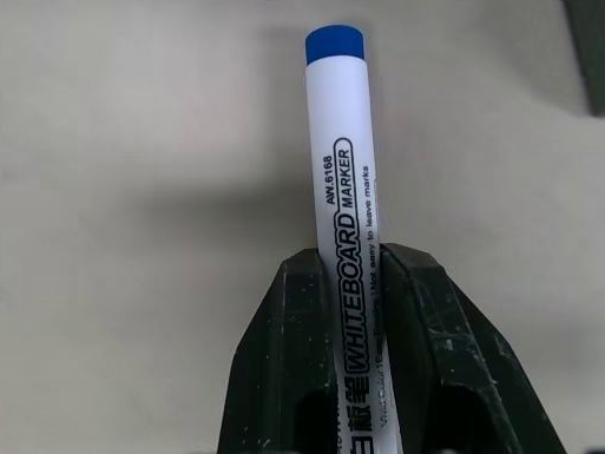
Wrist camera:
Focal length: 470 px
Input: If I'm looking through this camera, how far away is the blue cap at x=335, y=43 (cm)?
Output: 9.7 cm.
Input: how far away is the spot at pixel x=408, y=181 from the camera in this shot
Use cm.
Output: 11.2 cm, roughly.
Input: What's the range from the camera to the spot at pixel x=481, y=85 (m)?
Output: 0.111 m from the camera.
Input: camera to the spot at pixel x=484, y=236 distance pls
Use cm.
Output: Maybe 11.1 cm.
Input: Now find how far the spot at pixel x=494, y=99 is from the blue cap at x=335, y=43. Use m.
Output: The distance is about 0.043 m.
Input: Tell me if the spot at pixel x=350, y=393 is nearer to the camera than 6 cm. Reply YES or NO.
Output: NO.
